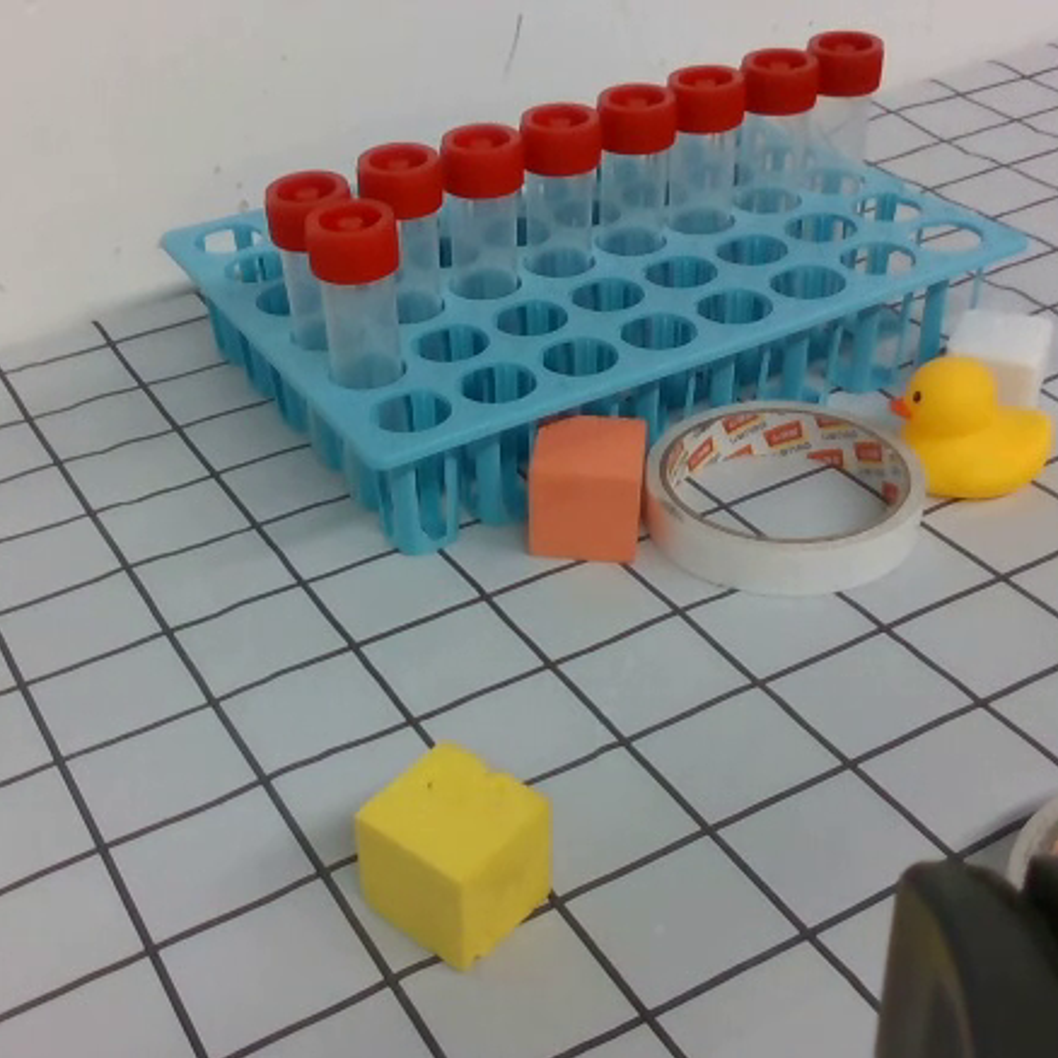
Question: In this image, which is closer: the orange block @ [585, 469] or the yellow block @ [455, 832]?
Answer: Of the orange block @ [585, 469] and the yellow block @ [455, 832], the shallower in depth is the yellow block.

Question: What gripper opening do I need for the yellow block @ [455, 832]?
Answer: For the yellow block @ [455, 832], the width is 50mm.

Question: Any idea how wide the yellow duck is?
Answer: The width across the yellow duck works out to 36mm.

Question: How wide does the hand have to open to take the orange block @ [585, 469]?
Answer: A grasp on the orange block @ [585, 469] requires a jaw opening of about 36mm.

